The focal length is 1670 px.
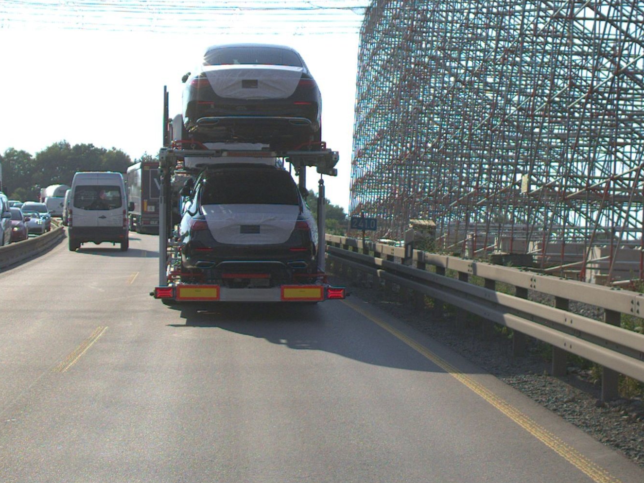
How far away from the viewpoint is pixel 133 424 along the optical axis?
11.7 m

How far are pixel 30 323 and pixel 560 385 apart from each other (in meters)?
8.73

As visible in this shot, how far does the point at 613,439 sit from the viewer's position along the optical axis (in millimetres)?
11198

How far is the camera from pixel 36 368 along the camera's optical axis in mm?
15520

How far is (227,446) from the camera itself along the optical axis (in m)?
10.6

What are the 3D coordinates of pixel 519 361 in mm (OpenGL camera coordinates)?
(1972, -1189, -16737)

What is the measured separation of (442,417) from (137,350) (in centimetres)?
593

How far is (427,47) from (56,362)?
208 ft

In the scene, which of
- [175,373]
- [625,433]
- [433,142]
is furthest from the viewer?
[433,142]

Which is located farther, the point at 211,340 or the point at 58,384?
the point at 211,340

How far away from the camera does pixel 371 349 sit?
710 inches

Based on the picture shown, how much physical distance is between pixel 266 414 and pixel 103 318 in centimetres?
1028

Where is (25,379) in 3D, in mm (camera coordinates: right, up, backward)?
(-2587, -1198, -14473)

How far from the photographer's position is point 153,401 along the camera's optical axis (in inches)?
517

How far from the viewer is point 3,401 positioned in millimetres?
12893

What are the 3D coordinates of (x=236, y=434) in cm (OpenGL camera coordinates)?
(-57, -129, -1123)

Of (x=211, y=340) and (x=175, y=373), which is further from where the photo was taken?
(x=211, y=340)

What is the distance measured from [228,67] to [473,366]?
6940 mm

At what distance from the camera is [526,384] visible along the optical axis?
1470cm

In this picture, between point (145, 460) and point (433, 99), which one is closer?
point (145, 460)

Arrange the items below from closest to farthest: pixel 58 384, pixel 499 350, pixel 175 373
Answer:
1. pixel 58 384
2. pixel 175 373
3. pixel 499 350

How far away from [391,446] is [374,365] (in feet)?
17.7

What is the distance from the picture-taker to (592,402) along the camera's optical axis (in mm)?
13156
